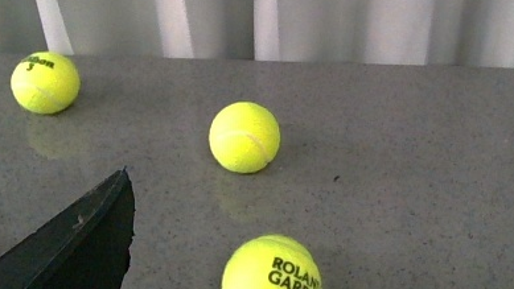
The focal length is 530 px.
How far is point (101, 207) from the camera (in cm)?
8.5
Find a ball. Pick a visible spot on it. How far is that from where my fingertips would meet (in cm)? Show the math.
Where the fingertips would meet: at (343, 189), depth ≈ 10.0 cm
Ball: at (270, 279), depth ≈ 33.3 cm
Forward = object depth − fingertip depth = 33.3 − 10.0 = 23.3 cm
Right of the fingertips ≈ -2.8 cm
Down from the fingertips ≈ 11.0 cm
Distance = √(forward² + right² + down²) = √(23.3² + (-2.8)² + 11.0²) = 25.9 cm
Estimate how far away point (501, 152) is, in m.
0.552
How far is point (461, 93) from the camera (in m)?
0.652
